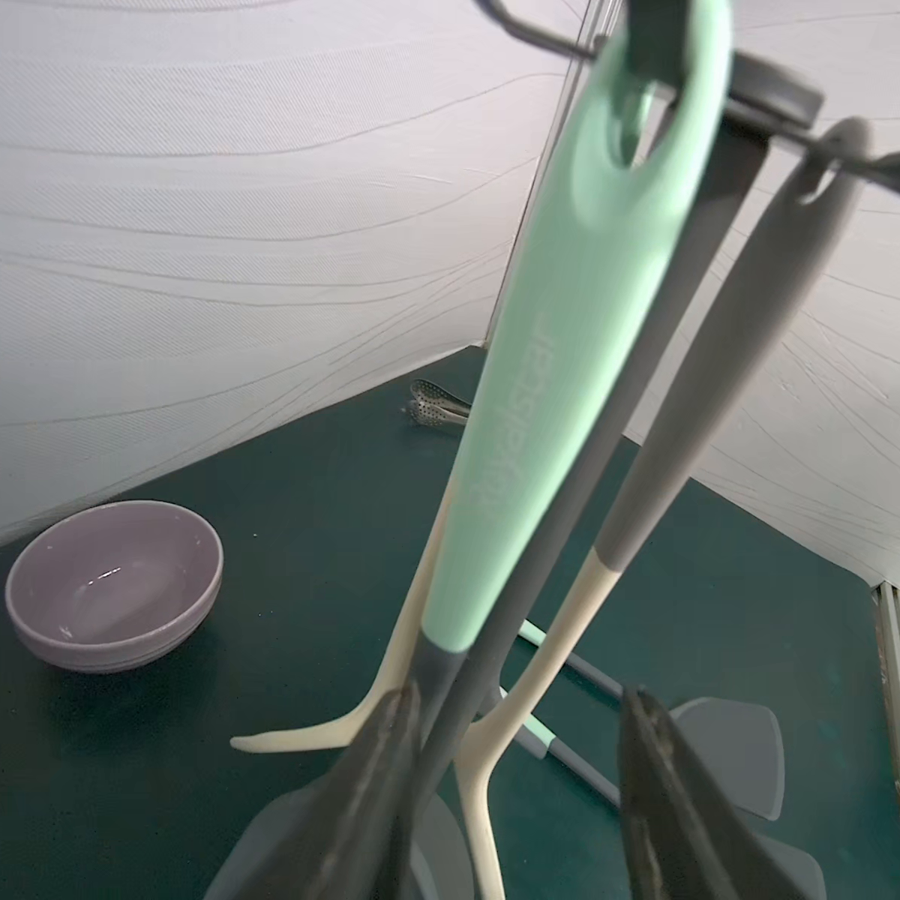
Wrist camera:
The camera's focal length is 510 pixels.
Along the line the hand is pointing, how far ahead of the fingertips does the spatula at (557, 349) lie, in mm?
Approximately 6mm.
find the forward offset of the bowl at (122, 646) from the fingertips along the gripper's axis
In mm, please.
Around 151mm forward.
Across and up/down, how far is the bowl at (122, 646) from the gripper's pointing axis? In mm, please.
The gripper should go 236mm left and 152mm down.
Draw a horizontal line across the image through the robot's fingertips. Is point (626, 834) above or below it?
Point (626, 834) appears below the robot's fingertips in the image.
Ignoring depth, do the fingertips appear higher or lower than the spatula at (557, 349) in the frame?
The fingertips are lower in the frame.
